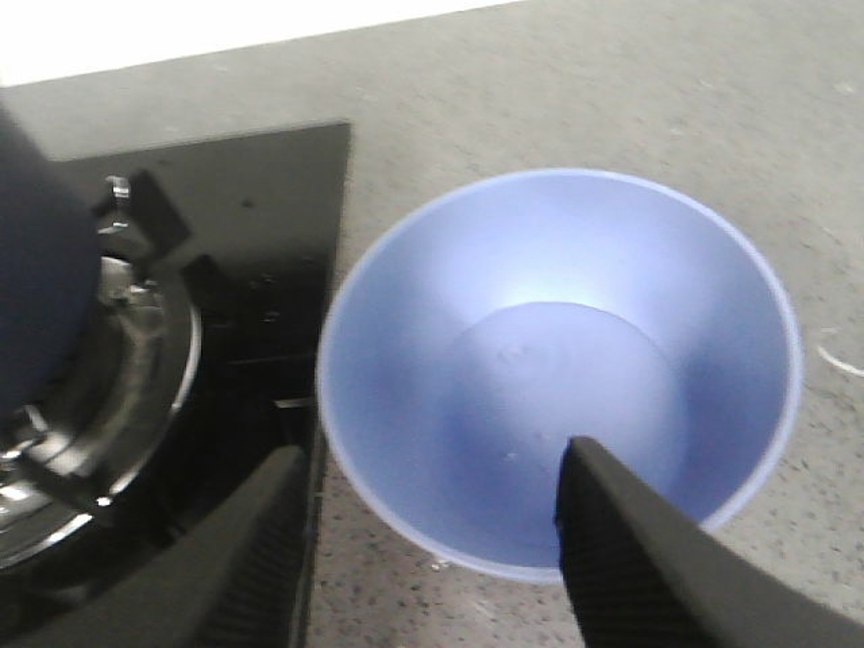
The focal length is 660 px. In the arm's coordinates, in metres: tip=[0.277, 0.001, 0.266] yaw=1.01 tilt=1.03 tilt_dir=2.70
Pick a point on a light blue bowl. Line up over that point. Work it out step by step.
Light blue bowl: at (544, 307)
Spot straight below the gripper: (497, 592)
Error right in the picture ~ 0.024 m
Error up in the picture ~ 0.129 m
Picture right, in the arm's axes = (cos(yaw), sin(yaw)) = (cos(1.01), sin(1.01)) = (0.532, 0.847)
Picture up, in the arm's axes = (-sin(yaw), cos(yaw)) = (-0.847, 0.532)
Move = error right * picture right + error up * picture up = 0.024 * (0.532, 0.847) + 0.129 * (-0.847, 0.532) = (-0.096, 0.089) m
New position = tip + move = (0.277, 0.001) + (-0.096, 0.089) = (0.181, 0.090) m
Length of the move = sqrt((-0.096)**2 + 0.089**2) = 0.131 m
Lined up to begin with (within 0.02 m)? 0.131 >= 0.02, so no
